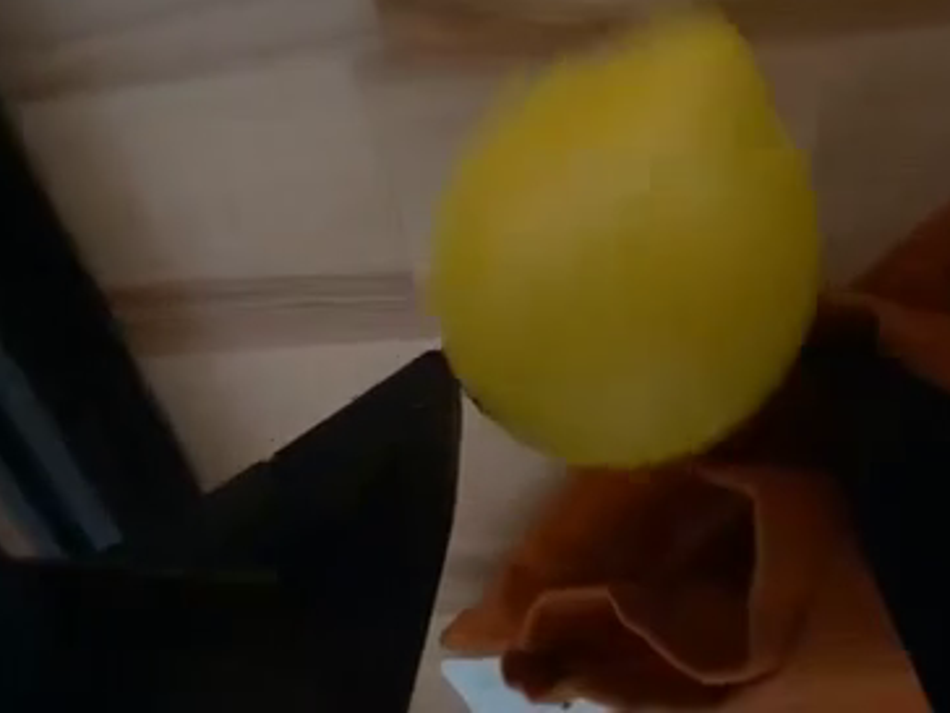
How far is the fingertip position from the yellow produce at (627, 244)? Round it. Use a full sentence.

The separation between the fingertips and the yellow produce at (627, 244) measures 3 cm.

